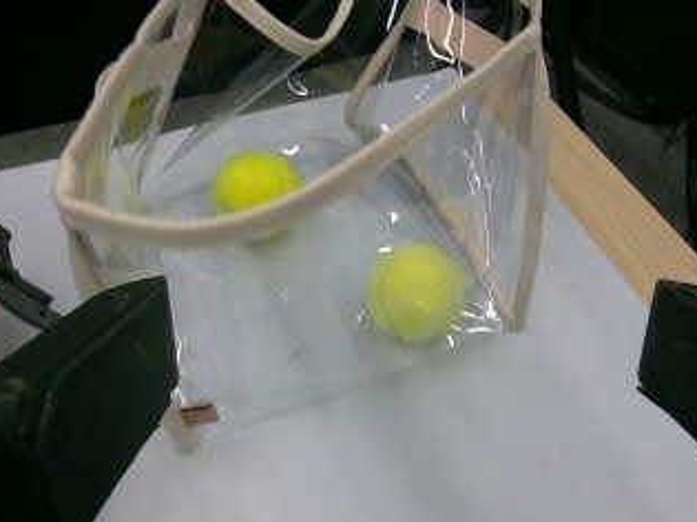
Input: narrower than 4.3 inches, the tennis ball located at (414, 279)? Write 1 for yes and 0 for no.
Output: 1
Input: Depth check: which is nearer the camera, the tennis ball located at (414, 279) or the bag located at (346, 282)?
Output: the tennis ball
